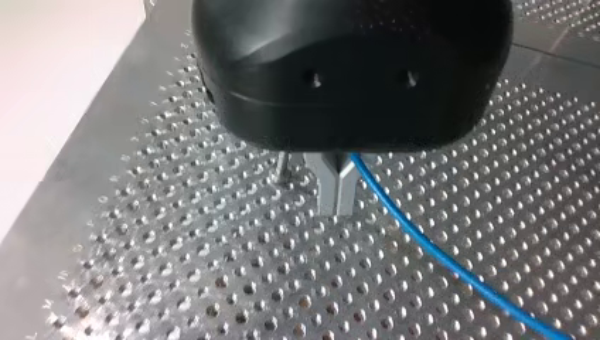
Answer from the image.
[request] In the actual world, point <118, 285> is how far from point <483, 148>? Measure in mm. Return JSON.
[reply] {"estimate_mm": 336}
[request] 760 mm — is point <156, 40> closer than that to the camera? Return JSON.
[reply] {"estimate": true}
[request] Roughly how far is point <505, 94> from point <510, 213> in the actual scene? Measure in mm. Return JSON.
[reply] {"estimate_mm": 151}
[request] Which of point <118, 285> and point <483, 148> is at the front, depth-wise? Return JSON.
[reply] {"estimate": "point <118, 285>"}
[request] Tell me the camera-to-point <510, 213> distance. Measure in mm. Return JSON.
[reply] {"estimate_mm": 379}
